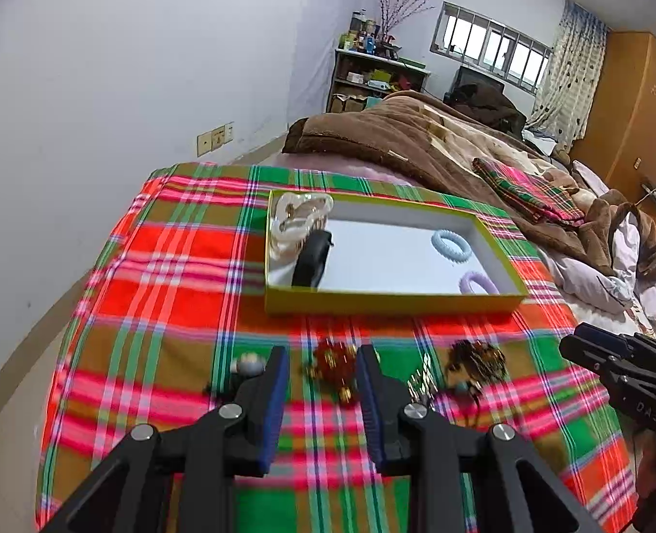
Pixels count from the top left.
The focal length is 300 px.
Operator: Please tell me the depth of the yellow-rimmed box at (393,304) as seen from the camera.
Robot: 24.5 centimetres
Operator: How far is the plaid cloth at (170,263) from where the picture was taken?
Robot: 25.4 centimetres
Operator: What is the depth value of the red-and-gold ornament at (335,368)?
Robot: 20.1 centimetres
